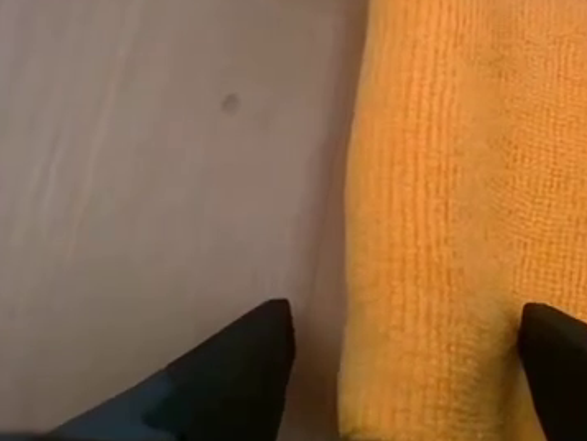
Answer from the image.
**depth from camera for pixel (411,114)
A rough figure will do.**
4 inches

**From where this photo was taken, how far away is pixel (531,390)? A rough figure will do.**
4 inches

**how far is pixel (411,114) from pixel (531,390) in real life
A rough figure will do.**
2 inches

